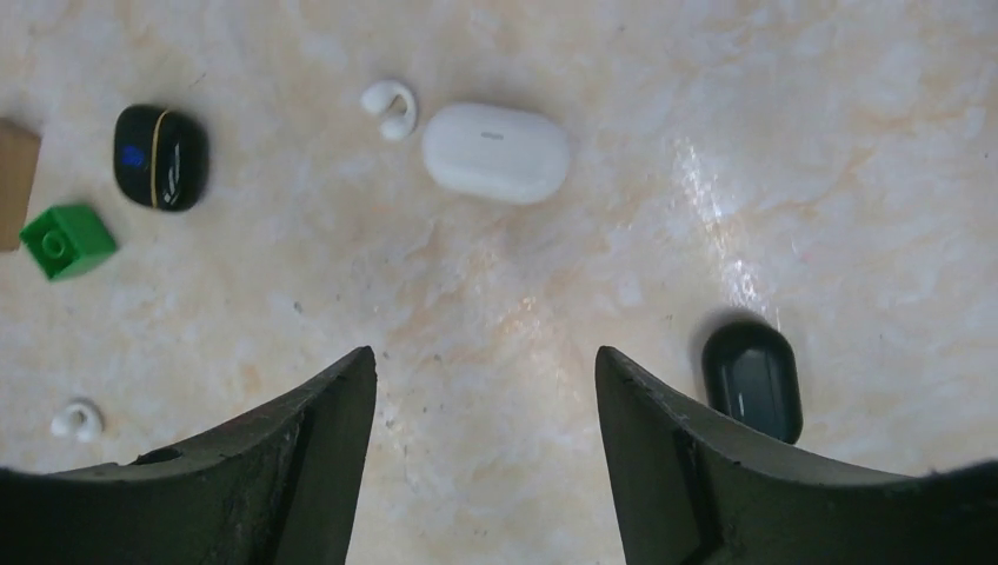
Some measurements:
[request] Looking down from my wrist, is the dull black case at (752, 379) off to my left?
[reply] No.
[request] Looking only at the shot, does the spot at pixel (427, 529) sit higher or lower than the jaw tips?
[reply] Lower.
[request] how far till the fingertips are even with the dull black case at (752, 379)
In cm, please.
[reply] About 3.3 centimetres.
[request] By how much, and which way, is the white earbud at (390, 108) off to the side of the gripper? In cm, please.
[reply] Left by 4.9 centimetres.
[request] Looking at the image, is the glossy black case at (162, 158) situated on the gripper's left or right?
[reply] Left.
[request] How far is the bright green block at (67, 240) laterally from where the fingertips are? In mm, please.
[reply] Left by 233 millimetres.
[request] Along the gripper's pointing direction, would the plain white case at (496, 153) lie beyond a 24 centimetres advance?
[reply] No.
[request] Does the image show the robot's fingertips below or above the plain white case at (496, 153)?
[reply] Below.
